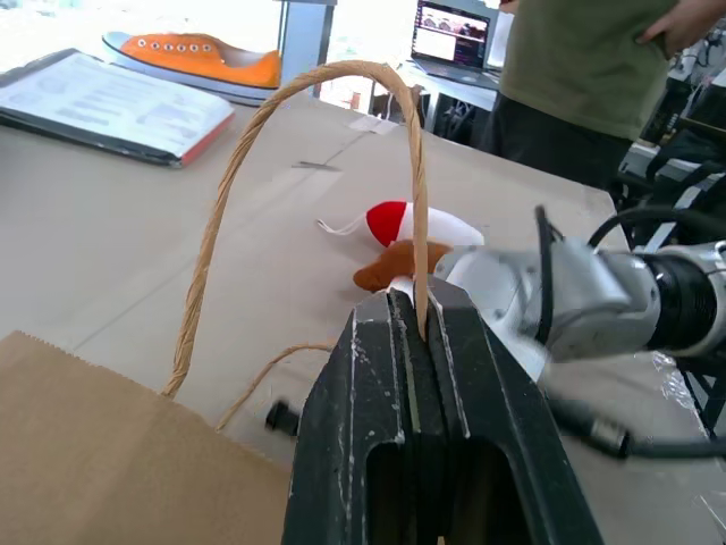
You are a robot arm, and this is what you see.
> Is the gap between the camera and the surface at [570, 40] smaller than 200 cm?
Yes.
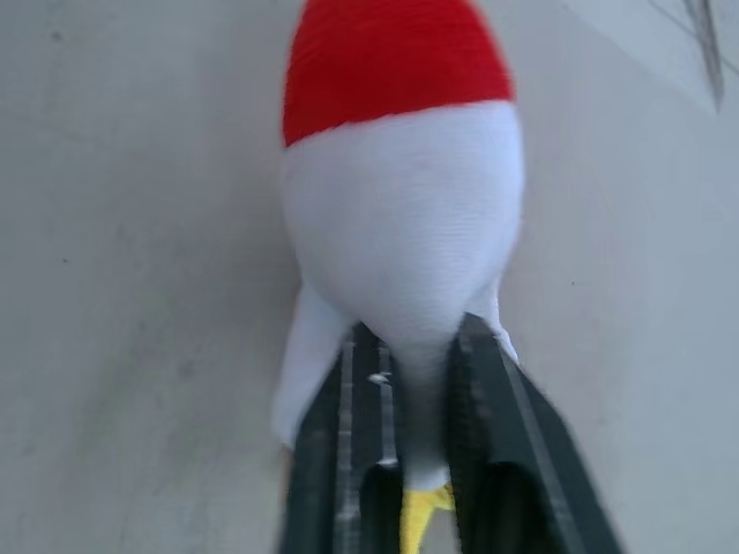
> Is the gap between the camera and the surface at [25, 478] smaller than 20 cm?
Yes.
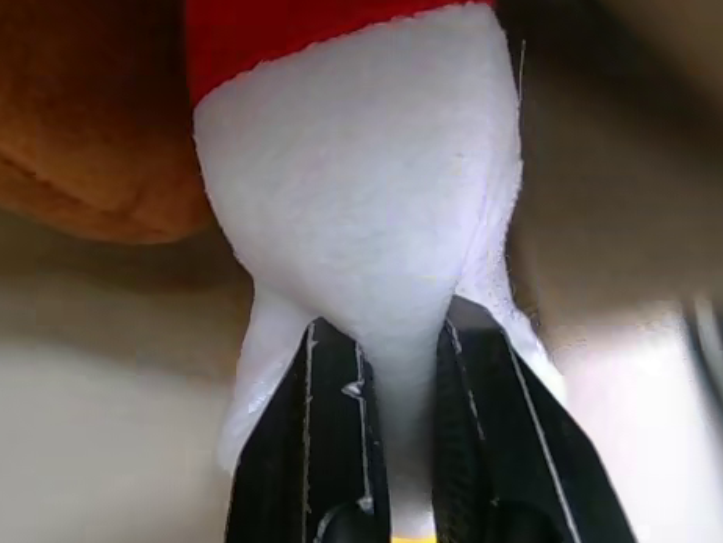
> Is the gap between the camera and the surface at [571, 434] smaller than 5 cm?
No.
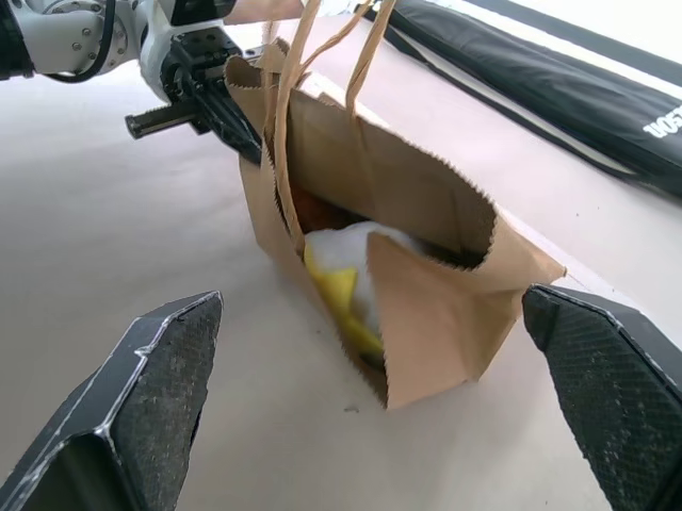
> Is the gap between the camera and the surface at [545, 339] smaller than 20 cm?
Yes.
